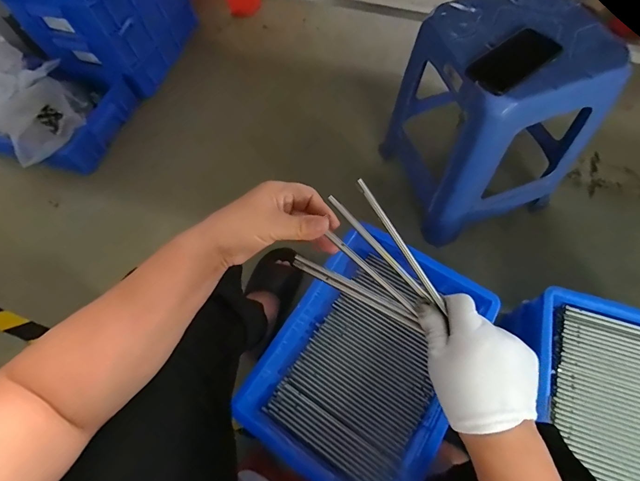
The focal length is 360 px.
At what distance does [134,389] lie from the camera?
35.5cm

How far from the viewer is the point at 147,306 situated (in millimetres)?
333

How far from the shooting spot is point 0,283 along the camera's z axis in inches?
48.30

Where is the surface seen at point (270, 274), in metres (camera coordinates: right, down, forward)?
(-0.114, 0.079, 0.858)

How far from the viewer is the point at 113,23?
3.291ft

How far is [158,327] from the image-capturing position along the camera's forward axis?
13.20 inches

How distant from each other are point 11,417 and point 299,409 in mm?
477

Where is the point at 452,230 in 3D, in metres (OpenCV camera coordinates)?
(0.325, -0.024, 0.864)

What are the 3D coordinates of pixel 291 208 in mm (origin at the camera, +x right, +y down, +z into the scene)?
(-29, -34, 376)

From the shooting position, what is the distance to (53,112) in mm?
1090

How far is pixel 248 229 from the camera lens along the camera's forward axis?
1.146 ft

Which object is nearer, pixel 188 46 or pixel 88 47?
pixel 88 47

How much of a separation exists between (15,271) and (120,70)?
74.7 centimetres

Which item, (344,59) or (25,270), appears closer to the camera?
(25,270)

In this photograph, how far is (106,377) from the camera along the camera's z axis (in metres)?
0.319

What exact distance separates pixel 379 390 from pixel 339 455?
13.0cm

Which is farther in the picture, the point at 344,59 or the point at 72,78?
the point at 344,59

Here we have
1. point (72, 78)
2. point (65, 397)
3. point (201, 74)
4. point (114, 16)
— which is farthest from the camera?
point (201, 74)

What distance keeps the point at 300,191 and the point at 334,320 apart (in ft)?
1.377

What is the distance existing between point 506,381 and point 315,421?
18.63 inches

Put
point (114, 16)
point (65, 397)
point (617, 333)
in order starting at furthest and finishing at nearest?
point (114, 16) → point (617, 333) → point (65, 397)

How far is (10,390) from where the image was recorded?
0.299 meters

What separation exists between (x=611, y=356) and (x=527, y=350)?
0.473 m
